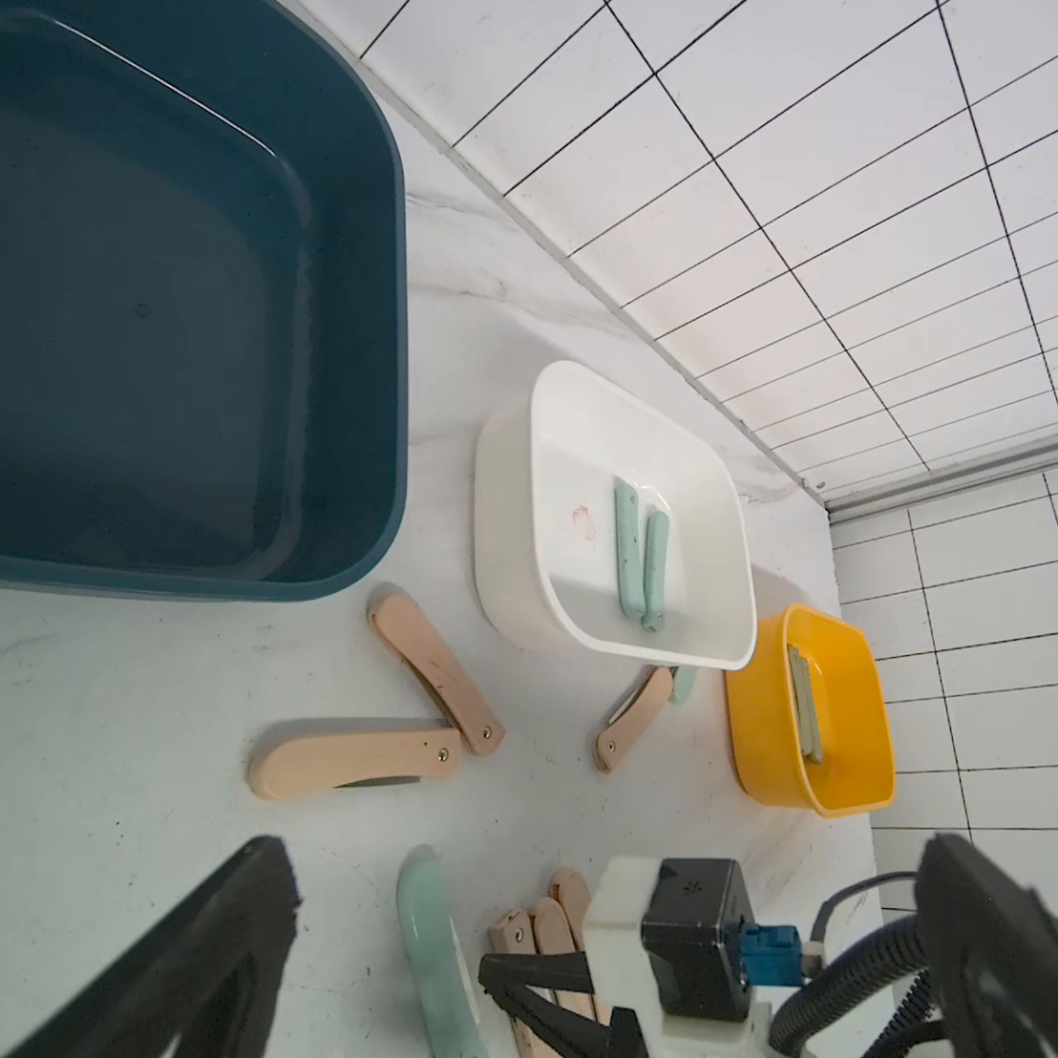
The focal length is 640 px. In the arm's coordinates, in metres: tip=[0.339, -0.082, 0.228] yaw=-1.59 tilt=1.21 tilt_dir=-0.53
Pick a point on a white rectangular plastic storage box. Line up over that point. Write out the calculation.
White rectangular plastic storage box: pixel (555, 451)
Where the gripper would land: (82, 863)
Gap right in the picture ≈ 0.210 m
Gap up in the picture ≈ 0.244 m
Picture right, in the arm's axes = (cos(yaw), sin(yaw)) = (cos(-1.59), sin(-1.59)) = (-0.019, -1.000)
Picture up, in the arm's axes = (-sin(yaw), cos(yaw)) = (1.000, -0.019)
Move = gap right × picture right + gap up × picture up = 0.210 × (-0.019, -1.000) + 0.244 × (1.000, -0.019) = (0.240, -0.215) m
Goal = tip + move = (0.339, -0.082) + (0.240, -0.215) = (0.579, -0.297) m
Distance to move = √(0.240² + (-0.215)²) = 0.322 m
Lined up before the move (within 0.02 m)? 0.322 ≥ 0.02, so no
